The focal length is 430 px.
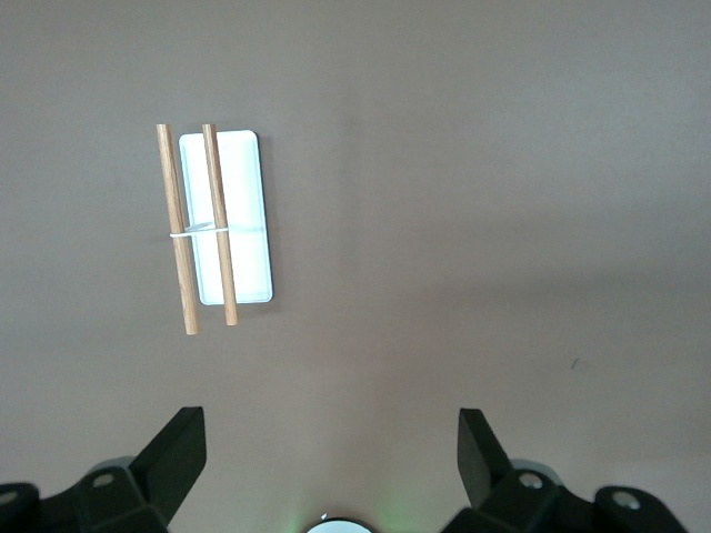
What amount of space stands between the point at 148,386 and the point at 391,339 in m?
0.386

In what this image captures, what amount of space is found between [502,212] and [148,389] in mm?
596

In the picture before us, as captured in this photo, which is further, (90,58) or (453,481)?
(453,481)

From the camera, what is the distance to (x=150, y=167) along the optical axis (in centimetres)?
59.9

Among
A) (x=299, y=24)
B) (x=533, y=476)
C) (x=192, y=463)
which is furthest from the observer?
(x=299, y=24)

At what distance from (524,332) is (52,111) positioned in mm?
737

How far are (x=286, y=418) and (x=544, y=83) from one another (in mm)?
608

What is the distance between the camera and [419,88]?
57.1 cm

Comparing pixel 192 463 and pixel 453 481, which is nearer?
pixel 192 463

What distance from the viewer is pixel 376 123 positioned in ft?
1.906

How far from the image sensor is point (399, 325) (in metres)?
0.638

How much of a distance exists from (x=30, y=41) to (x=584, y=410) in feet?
3.103

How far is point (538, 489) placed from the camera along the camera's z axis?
0.330ft

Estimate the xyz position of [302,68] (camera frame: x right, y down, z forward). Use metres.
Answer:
(-0.075, -0.270, 0.569)

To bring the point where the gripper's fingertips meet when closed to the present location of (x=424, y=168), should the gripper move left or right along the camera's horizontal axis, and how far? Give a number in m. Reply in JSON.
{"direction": "right", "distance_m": 0.101}

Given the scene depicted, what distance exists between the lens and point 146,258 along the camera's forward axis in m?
0.625

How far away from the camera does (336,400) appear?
0.664 metres

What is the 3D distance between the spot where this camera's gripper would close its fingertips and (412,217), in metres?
0.470

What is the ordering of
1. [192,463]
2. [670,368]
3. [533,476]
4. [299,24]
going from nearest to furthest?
[533,476], [192,463], [299,24], [670,368]

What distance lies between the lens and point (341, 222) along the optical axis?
609mm

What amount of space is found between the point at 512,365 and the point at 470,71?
1.389ft

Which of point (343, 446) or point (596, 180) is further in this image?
point (343, 446)

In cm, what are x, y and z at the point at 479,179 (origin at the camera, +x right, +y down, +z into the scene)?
(16.6, -12.7, 59.3)

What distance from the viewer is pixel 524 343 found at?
0.640m

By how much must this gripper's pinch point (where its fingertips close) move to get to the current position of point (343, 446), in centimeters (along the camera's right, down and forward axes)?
(-1.4, 21.6, 51.6)

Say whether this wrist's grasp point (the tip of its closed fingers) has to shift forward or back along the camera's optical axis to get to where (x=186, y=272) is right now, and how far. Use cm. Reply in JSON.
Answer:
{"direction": "forward", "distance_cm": 33.3}

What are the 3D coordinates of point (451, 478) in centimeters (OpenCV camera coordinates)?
(14.9, 33.2, 68.8)
